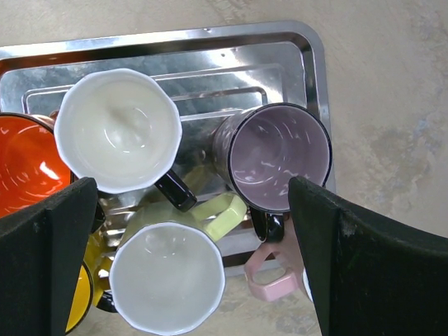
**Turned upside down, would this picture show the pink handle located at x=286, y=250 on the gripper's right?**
No.

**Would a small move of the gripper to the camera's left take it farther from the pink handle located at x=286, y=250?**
Yes.

